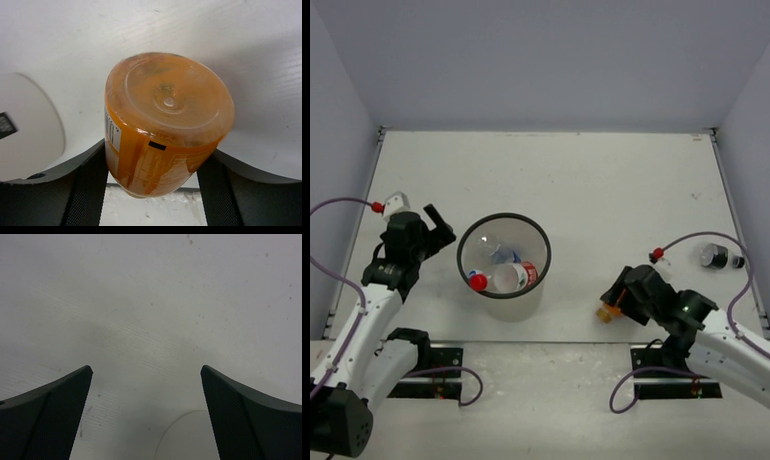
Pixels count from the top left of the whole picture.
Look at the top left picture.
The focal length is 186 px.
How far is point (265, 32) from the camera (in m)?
0.117
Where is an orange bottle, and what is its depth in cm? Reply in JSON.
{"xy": [165, 122], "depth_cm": 7.8}
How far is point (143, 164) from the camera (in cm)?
8.4
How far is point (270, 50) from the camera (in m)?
0.120
